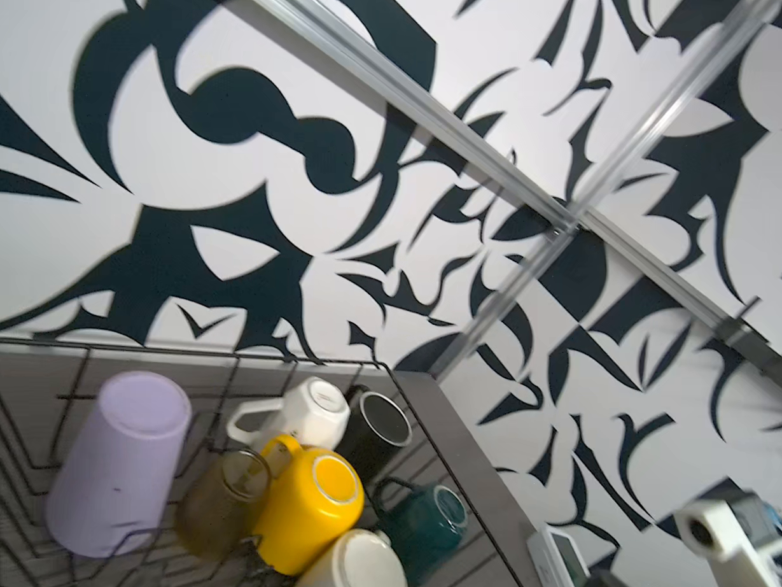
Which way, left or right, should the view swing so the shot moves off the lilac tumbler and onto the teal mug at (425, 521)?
right
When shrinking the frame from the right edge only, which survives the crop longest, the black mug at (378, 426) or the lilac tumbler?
the lilac tumbler
